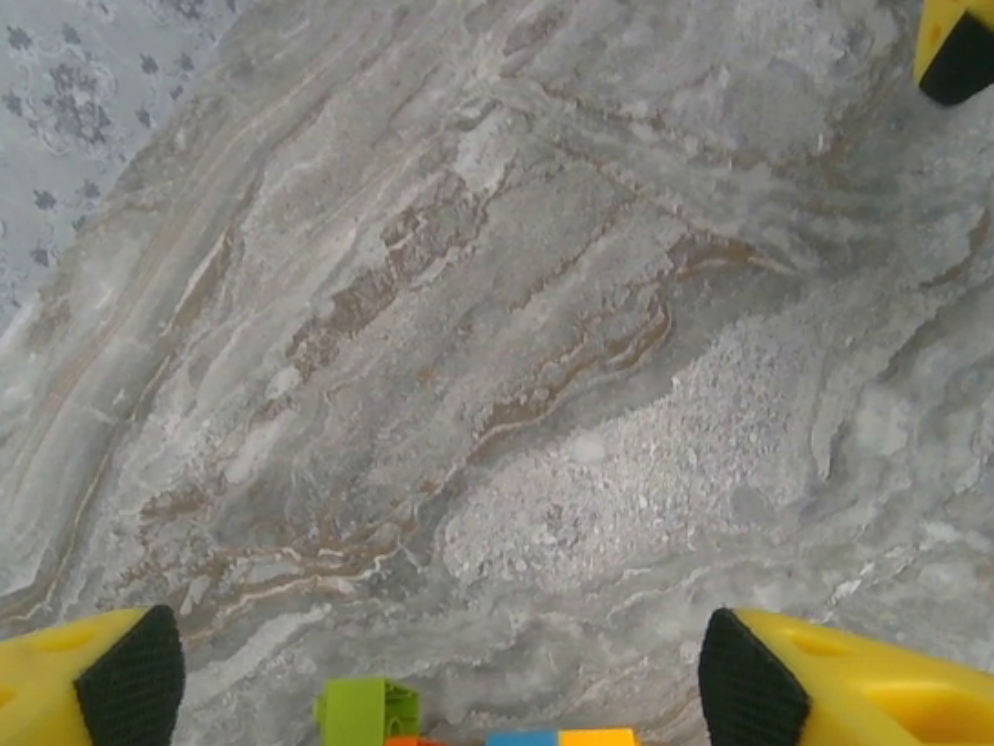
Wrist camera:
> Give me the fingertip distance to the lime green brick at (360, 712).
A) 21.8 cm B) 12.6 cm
B)
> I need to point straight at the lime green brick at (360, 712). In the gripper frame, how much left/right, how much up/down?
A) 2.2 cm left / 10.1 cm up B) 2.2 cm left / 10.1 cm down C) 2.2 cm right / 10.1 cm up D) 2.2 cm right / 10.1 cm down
B)
